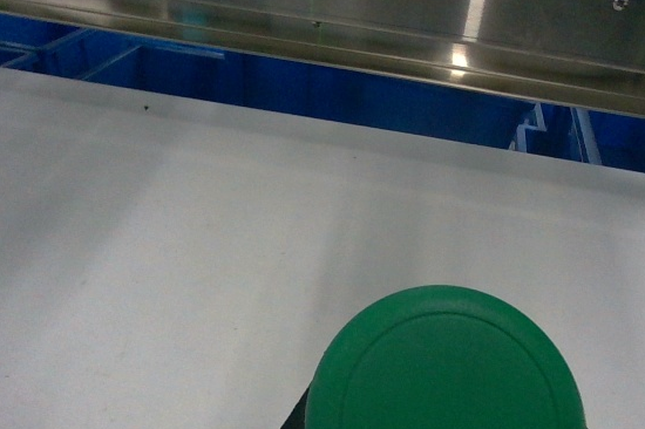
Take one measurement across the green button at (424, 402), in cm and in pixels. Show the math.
Actual size: about 3.8 cm
Edge pixels: (307, 402), (581, 402)
Size in pixels = 581 - 307 = 274 px
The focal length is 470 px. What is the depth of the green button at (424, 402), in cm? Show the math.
Depth = focal length * actual size / size in pixels = 470 * 3.8 / 274 = 6.5 cm
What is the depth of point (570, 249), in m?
0.366
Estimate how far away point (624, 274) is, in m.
0.355
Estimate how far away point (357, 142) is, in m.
0.424
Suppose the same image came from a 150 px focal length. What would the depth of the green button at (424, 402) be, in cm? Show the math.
Depth = focal length * actual size / size in pixels = 150 * 3.8 / 274 = 2.1 cm
